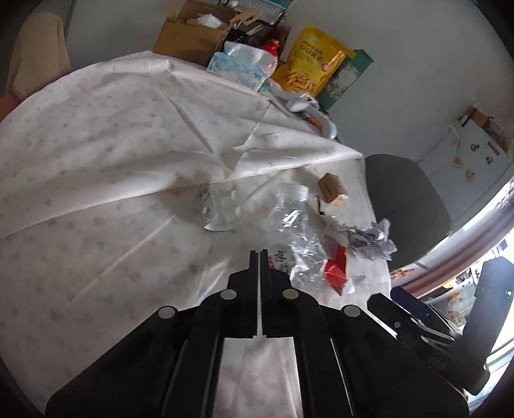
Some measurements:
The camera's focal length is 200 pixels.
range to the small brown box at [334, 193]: 29.0 cm
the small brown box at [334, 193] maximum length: 5.3 cm
